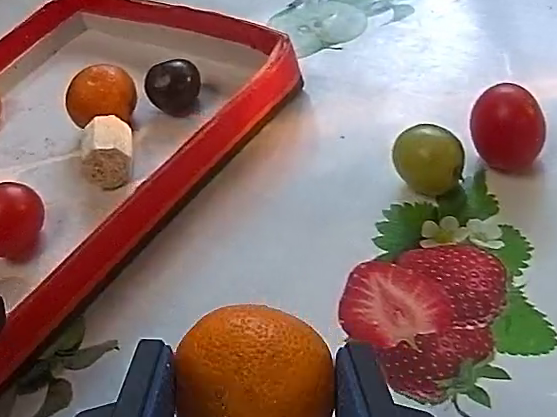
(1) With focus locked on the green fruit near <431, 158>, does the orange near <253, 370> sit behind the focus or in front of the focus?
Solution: In front of the focus
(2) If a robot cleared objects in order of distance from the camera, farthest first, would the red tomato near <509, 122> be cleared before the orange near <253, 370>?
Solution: Yes
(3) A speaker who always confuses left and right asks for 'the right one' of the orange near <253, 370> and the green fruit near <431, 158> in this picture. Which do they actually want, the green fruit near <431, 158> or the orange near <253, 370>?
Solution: The orange
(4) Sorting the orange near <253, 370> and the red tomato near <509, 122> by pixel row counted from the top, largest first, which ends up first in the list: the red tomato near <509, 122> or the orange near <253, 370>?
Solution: The orange
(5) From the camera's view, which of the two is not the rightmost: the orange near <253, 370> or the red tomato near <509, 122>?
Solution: The orange
